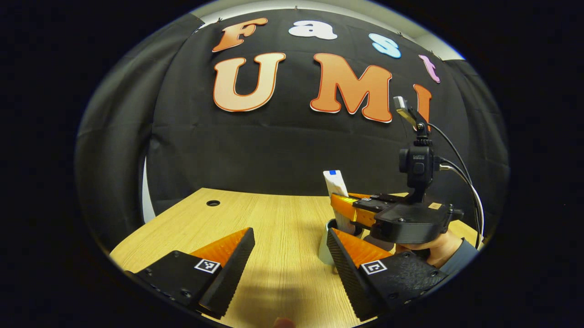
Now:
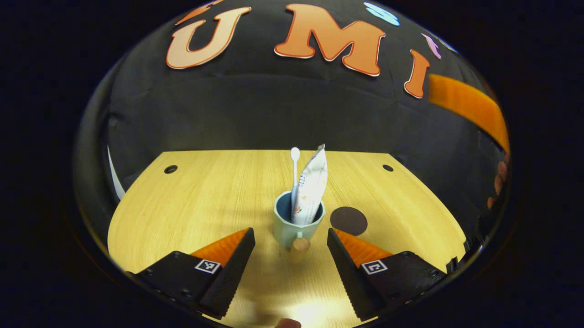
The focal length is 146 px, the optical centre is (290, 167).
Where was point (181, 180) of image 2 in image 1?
[225, 213]
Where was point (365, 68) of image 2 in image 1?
[380, 116]
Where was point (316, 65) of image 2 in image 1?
[342, 119]
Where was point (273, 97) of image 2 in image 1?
[310, 149]
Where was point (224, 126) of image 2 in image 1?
[266, 172]
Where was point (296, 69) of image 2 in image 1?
[328, 124]
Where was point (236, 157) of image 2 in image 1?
[275, 200]
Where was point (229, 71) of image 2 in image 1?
[274, 123]
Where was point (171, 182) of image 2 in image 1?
[215, 213]
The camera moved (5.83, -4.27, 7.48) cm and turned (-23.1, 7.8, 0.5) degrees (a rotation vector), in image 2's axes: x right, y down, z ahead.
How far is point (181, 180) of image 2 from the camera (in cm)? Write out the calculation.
Same point in image 1: (225, 213)
Lens distortion: too large to triangulate
Depth by eye ≈ 37.2 cm
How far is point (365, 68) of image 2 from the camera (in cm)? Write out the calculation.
Same point in image 1: (380, 116)
Lens distortion: too large to triangulate
Depth by eye ≈ 34.7 cm
